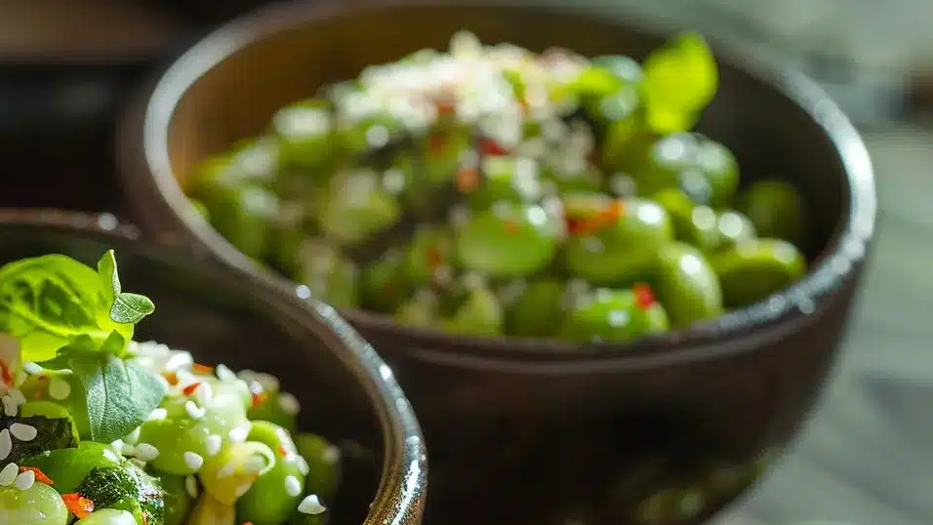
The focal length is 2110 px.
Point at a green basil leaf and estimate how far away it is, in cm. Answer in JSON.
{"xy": [677, 83], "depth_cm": 35.7}
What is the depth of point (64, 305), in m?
0.261
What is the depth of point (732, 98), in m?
0.380
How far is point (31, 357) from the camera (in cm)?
26.3
